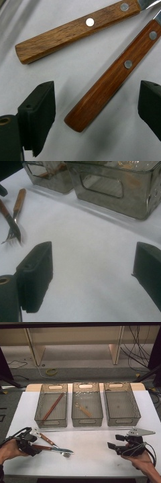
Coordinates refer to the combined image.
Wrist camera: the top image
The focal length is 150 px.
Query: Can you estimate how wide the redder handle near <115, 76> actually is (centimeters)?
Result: ~1.5 centimeters
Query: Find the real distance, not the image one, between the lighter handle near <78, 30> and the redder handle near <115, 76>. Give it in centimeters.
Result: ~4.4 centimeters
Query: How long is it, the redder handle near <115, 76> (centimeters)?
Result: ~10.0 centimeters
